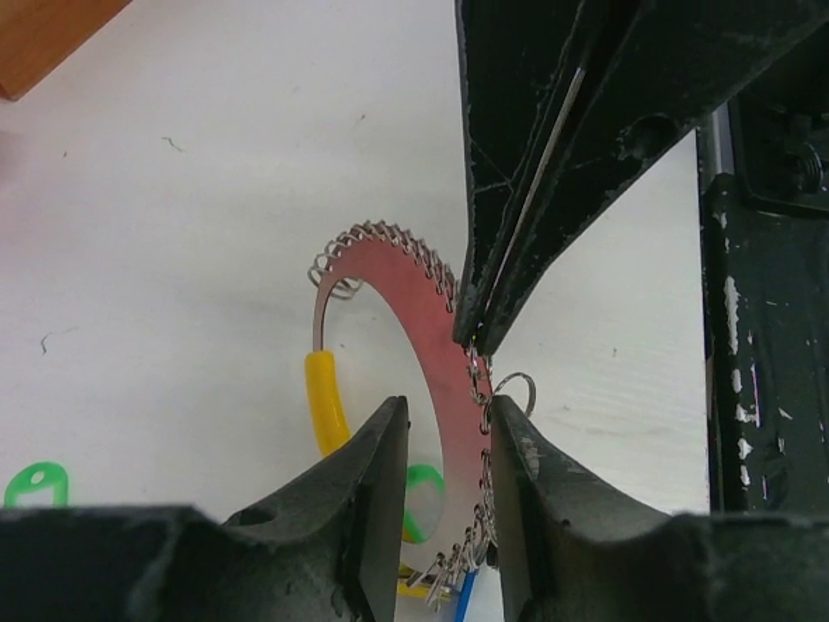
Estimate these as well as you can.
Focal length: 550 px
Prompt: left or right for the green-tagged key
Response: Left.

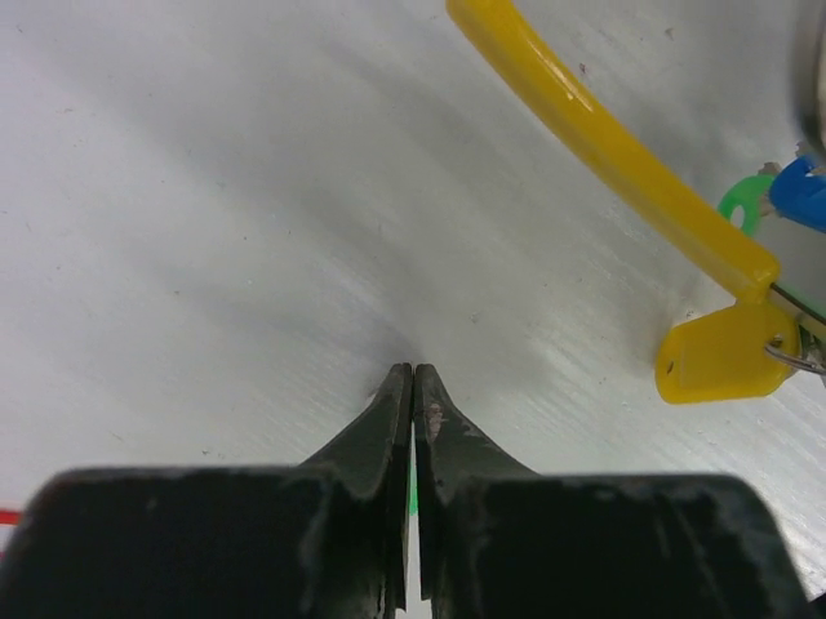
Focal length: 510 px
Prompt: left or right for the yellow tag
Response: Right.

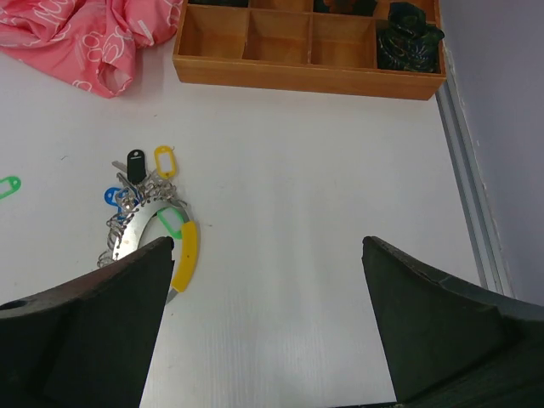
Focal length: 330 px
Prompt: left or right for the green-tagged key located at (10, 184)
Response: Left.

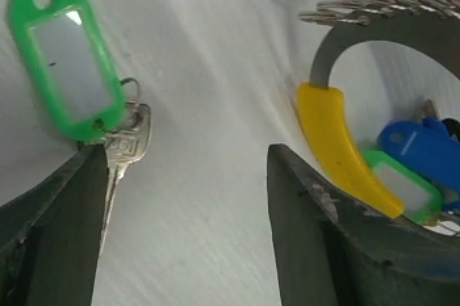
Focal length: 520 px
Prompt: left or right for the blue tag located at (437, 156)
Response: Right.

